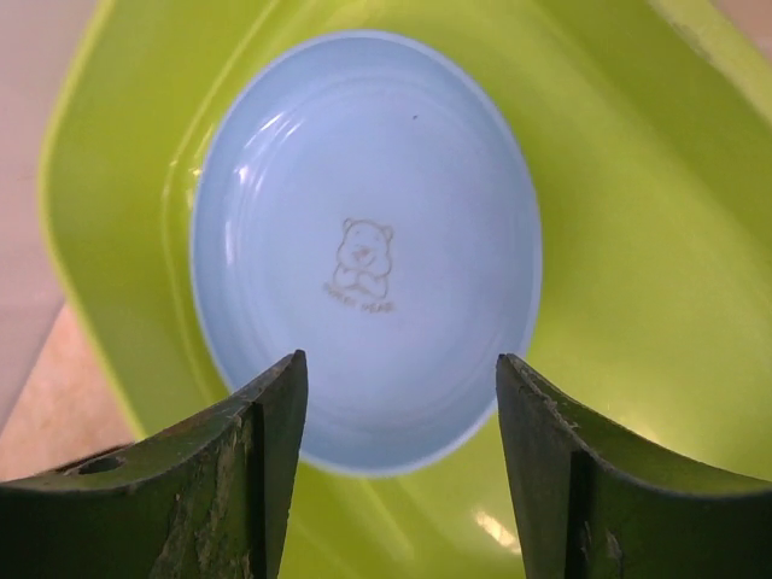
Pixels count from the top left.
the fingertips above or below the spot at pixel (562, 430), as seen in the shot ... above
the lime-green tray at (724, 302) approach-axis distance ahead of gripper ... 46 millimeters
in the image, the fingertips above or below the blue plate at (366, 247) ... below
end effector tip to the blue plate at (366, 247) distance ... 122 millimeters
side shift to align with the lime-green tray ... right by 124 millimeters
